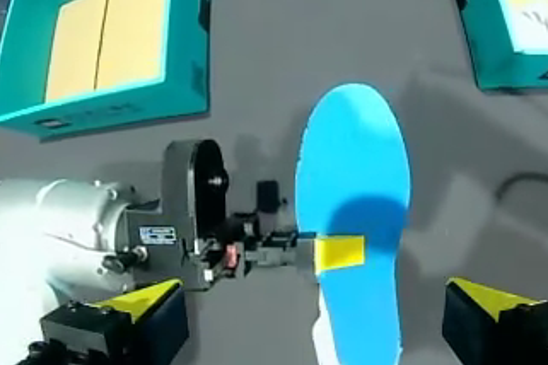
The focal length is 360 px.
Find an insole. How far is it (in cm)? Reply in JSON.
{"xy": [354, 164], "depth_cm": 27.1}
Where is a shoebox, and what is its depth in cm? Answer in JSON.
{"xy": [104, 41], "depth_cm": 55.5}
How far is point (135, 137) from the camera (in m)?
0.530
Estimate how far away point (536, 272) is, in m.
0.440
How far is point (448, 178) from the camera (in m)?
0.472
